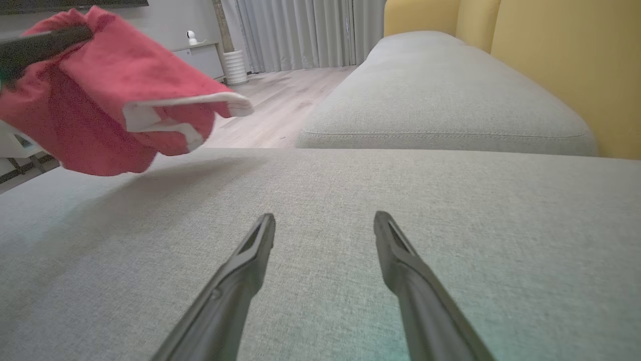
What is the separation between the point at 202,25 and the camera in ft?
9.040

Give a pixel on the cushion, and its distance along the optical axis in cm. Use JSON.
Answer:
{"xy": [450, 200], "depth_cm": 19.8}

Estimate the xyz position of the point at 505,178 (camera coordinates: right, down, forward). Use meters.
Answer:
(0.168, -0.020, 0.222)

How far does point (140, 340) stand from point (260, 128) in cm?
158.9

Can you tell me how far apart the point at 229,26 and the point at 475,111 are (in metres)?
3.647

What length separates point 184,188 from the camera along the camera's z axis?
267mm

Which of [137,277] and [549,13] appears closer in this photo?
[137,277]

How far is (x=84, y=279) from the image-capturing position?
17.6 centimetres

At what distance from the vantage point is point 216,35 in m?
2.955

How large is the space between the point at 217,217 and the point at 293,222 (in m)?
0.070

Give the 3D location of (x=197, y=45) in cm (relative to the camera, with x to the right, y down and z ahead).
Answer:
(-117.5, -146.9, 229.6)

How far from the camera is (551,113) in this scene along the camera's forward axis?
16.11 inches

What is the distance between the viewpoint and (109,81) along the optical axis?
0.204 metres

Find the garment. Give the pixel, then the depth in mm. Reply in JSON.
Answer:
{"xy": [100, 100], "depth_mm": 201}

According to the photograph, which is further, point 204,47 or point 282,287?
point 204,47

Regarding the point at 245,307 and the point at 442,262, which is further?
the point at 442,262

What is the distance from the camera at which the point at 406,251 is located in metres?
0.083

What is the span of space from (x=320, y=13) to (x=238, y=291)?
3751 mm

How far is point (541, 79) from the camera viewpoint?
2.100 ft
